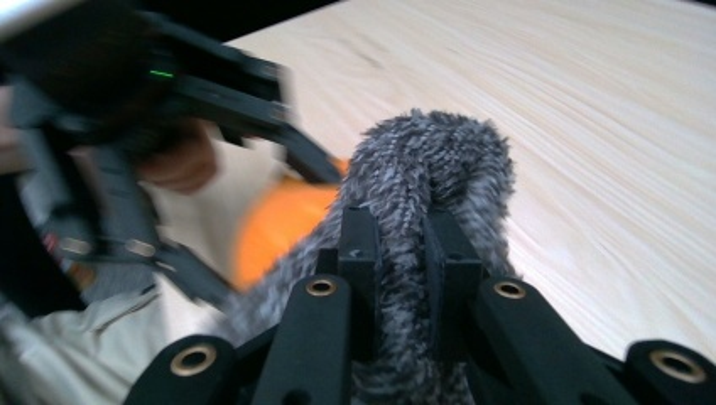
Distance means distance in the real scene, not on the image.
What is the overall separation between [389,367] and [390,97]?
31.7 centimetres

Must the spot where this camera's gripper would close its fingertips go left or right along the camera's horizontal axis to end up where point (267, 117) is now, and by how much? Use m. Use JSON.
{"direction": "left", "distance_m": 0.047}

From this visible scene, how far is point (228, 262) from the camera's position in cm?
25.6

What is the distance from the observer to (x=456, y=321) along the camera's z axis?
75 mm

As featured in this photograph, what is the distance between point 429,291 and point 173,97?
0.136 m

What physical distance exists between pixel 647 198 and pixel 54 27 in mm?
323

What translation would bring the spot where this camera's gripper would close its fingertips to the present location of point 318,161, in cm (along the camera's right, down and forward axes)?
(-2.6, -2.4, 4.5)

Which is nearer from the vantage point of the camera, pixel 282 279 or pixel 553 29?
pixel 282 279

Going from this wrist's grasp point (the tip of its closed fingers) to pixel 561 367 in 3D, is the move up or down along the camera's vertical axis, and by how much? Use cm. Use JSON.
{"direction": "down", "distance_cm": 1.6}

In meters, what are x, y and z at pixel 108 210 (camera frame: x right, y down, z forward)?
(-0.094, 0.003, 0.138)

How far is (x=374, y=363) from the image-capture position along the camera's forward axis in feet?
0.258

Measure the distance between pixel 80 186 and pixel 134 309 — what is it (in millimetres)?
270

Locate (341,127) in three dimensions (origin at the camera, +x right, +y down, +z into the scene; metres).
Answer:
(-0.015, -0.069, 0.340)

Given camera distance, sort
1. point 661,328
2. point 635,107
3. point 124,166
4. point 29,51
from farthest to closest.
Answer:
point 635,107 → point 661,328 → point 124,166 → point 29,51

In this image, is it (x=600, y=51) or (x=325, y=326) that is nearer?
(x=325, y=326)

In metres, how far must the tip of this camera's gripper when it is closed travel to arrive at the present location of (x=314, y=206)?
0.050

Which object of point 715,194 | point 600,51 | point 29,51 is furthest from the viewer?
point 600,51

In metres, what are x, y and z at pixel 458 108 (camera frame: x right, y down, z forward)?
(0.092, -0.086, 0.335)

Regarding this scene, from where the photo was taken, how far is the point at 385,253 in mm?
87

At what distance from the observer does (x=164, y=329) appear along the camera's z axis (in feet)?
1.103

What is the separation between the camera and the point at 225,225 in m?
0.280

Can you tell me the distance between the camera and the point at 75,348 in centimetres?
32.5

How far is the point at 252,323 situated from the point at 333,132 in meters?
0.262

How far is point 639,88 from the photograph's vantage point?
1.050 ft

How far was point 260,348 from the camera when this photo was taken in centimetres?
6.7

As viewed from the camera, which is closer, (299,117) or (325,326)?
(325,326)
